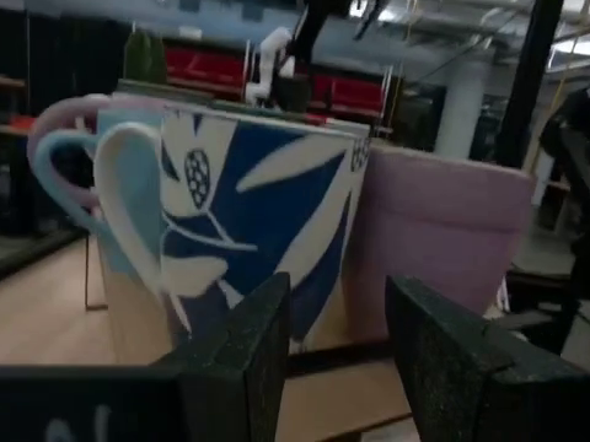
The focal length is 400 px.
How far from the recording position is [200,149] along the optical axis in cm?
13.4

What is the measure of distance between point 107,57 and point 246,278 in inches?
182.62

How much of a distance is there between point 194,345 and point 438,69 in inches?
206.29

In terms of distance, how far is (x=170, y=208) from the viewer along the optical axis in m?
0.149

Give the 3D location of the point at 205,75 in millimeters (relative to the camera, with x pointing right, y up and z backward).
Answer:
(-787, 1290, -3554)

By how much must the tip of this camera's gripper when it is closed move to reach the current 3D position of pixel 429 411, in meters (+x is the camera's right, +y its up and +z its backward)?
(0.013, -0.018, 0.031)

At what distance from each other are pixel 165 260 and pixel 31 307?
0.395 m

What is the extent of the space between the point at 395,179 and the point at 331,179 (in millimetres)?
42

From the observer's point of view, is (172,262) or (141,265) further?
(141,265)

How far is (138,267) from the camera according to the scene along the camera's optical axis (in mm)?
185

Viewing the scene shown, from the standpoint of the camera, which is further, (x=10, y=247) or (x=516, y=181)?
(x=10, y=247)

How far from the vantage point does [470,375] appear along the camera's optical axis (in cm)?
6.3

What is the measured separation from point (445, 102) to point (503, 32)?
3.362 ft

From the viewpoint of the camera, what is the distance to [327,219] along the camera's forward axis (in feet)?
0.472

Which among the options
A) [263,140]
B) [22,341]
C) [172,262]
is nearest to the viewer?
[263,140]

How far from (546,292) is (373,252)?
77.5 cm

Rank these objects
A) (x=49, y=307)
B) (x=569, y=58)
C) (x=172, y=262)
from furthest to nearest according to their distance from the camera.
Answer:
1. (x=569, y=58)
2. (x=49, y=307)
3. (x=172, y=262)

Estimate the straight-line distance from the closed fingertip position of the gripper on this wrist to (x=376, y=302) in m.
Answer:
0.084

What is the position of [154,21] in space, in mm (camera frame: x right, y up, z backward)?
(-1569, 2231, -4486)

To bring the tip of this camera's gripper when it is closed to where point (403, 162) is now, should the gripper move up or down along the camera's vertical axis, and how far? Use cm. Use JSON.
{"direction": "up", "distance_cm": 4.4}

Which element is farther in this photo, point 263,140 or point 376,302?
point 376,302

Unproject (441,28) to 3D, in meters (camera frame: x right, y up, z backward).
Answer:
(1.719, 2.249, -4.590)

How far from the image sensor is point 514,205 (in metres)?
0.168

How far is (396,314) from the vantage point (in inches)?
3.72

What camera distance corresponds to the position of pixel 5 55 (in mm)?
3829

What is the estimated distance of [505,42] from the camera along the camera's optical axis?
15.077 ft

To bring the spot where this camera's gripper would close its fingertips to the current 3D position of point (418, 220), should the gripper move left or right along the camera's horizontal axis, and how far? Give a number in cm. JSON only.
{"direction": "right", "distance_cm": 3.9}
